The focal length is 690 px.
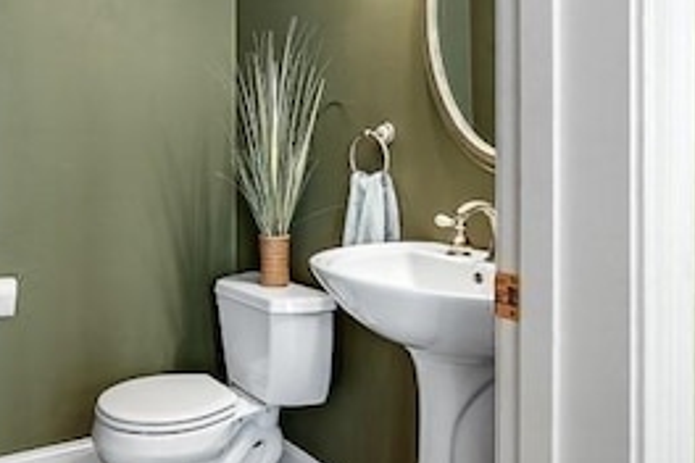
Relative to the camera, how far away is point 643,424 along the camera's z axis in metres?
0.82

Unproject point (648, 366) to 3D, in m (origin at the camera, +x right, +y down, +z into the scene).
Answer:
(0.30, 0.13, 0.82)

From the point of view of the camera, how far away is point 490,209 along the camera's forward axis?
168 cm

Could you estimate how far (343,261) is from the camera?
1.64 meters

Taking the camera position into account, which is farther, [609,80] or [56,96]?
[56,96]

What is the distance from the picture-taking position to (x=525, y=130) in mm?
860

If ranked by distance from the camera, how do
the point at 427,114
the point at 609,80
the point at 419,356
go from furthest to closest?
the point at 427,114 > the point at 419,356 > the point at 609,80

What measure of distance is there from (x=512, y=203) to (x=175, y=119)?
5.57ft

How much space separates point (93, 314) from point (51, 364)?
0.20 m

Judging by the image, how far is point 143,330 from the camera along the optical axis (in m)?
2.34

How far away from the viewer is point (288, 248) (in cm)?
217

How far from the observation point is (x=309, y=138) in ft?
7.06

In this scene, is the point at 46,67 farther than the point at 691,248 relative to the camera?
Yes

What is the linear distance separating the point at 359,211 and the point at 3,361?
1213 mm

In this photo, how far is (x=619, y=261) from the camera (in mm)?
800

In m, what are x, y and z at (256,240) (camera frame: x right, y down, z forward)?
(-0.33, 0.02, 2.40)

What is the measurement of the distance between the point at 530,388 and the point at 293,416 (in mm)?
1558

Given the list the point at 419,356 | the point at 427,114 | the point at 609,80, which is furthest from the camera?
the point at 427,114

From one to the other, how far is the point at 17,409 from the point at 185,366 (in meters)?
0.58

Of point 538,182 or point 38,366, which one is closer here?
point 538,182

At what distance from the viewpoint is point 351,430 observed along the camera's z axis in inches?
83.3

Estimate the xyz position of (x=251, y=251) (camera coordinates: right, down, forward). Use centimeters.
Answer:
(-36, 6, 245)

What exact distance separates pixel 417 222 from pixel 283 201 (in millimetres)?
463
